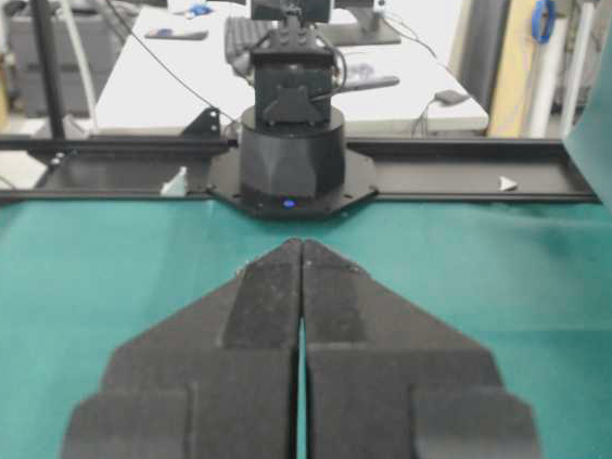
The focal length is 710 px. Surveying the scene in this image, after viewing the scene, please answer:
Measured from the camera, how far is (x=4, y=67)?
128.55 inches

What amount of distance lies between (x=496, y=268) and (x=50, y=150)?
592 mm

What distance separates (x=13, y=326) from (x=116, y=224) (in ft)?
0.61

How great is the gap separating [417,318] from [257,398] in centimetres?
3.3

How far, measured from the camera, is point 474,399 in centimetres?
8.3

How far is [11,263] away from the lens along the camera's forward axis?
2.262 feet

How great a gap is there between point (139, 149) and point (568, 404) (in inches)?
24.47

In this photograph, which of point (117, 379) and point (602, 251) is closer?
point (117, 379)

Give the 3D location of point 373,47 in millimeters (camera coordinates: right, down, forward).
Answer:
(147, -396, 1536)

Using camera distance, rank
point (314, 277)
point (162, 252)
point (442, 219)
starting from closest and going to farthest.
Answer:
point (314, 277) < point (162, 252) < point (442, 219)

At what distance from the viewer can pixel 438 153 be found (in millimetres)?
950

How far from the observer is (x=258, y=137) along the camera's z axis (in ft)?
2.49

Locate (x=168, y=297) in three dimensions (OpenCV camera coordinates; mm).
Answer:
(-125, 62, 643)

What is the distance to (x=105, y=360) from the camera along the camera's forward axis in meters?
0.56

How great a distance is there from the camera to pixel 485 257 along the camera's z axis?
0.72 meters

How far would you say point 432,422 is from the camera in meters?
0.08

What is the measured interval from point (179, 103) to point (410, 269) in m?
0.64

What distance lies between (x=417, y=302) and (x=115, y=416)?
590 mm

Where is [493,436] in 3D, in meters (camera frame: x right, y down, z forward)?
(0.021, 0.023, 0.079)

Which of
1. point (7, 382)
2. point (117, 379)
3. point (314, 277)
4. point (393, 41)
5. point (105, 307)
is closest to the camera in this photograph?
point (117, 379)

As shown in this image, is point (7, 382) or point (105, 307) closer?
point (7, 382)

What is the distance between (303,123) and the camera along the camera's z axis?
30.33 inches

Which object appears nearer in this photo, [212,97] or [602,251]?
[602,251]
